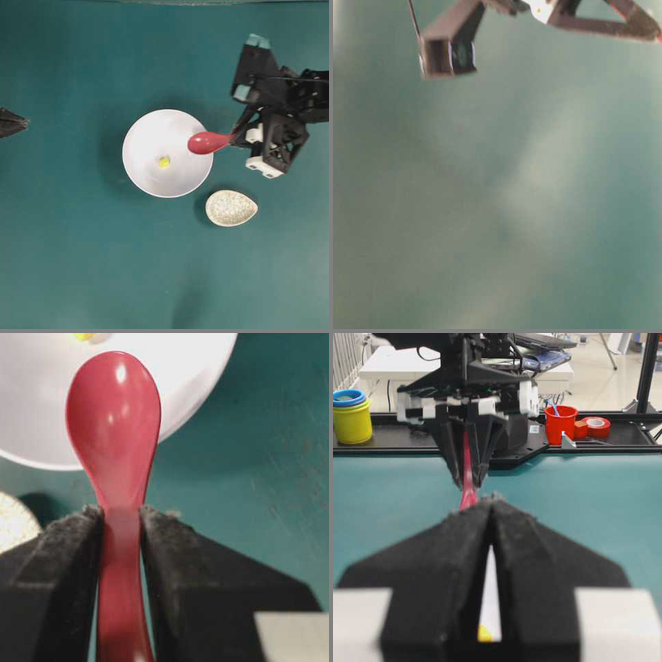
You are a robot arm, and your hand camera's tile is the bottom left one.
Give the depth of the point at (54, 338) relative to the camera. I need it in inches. About 10.6 in
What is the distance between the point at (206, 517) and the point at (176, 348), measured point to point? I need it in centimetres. About 8.8 cm
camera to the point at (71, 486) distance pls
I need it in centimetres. About 28.9 cm
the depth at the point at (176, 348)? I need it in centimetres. About 25.5 cm
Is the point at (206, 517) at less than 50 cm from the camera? Yes
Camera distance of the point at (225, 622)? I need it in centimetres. About 7.7 cm
